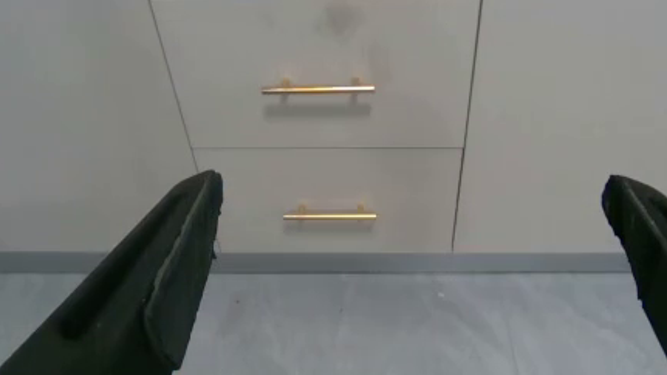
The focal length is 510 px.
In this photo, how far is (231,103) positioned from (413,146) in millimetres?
287

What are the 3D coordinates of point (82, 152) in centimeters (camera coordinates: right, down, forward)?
(-39.8, -5.5, 84.6)

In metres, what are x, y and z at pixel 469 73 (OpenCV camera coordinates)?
(0.197, -0.165, 0.720)

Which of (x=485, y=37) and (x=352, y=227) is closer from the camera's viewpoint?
(x=485, y=37)

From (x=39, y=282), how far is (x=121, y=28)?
61.1 cm

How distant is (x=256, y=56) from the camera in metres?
0.712

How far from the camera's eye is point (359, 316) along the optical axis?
0.928 meters

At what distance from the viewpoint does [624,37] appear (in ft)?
2.216

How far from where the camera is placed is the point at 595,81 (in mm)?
722

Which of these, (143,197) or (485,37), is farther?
(143,197)

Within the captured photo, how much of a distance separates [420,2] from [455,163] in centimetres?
28.1

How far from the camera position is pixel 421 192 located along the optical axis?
2.857 ft

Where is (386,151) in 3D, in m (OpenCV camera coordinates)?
(0.085, -0.059, 0.813)

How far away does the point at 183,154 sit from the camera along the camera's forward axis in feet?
2.733

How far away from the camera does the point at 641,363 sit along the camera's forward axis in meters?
0.819

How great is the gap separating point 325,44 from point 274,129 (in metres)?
0.163

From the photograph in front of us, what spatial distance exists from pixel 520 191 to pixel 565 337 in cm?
27.4

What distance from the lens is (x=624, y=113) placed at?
758 mm

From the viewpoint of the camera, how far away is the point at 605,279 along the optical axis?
3.100 ft

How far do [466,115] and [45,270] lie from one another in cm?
88.6
